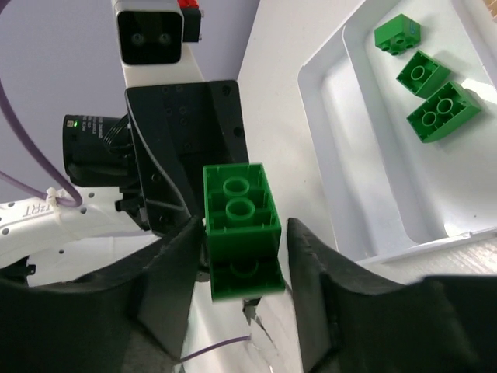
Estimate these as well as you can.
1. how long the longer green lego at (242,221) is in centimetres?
6.4
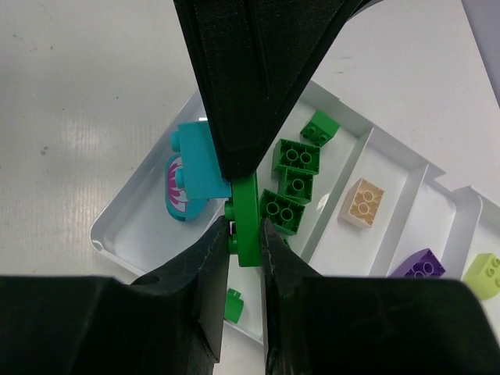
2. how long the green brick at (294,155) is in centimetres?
5.2
